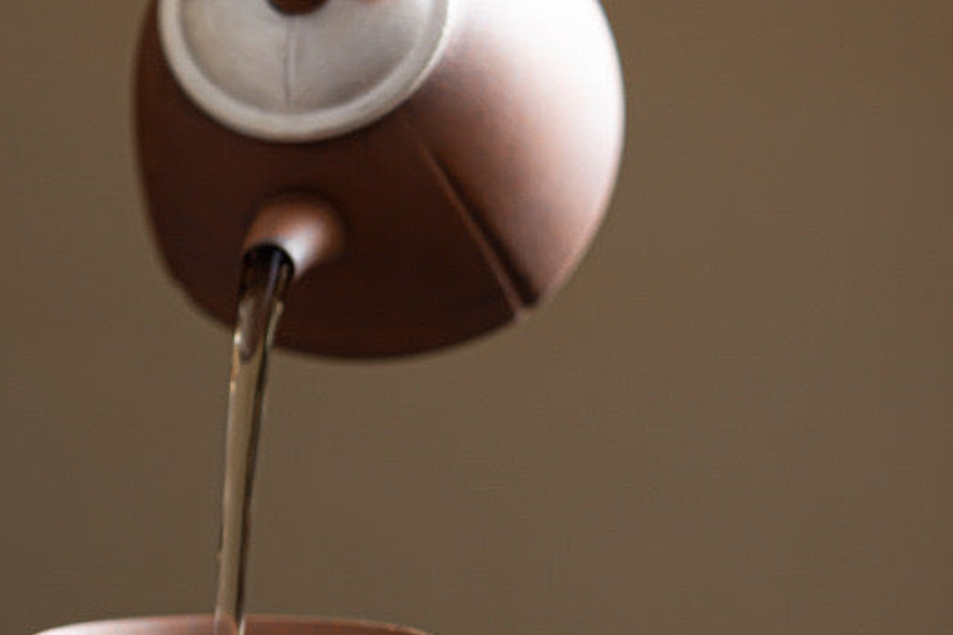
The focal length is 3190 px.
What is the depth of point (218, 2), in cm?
53.8
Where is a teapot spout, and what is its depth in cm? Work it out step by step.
Location: (298, 231)
Opposite edges: (253, 222), (345, 240)
Size in pixels = √((345 - 253)² + (240 - 222)²) = 94 px
Actual size ≈ 1.6 cm
Depth = focal length · actual size / size in pixels = 3190 · 1.6 / 94 = 54.3 cm
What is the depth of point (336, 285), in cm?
56.6
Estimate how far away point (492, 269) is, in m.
0.564
